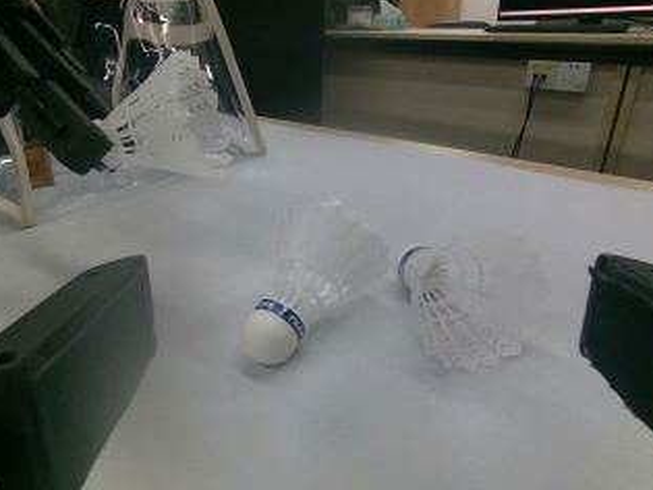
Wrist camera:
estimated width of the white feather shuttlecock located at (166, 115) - 49 mm.
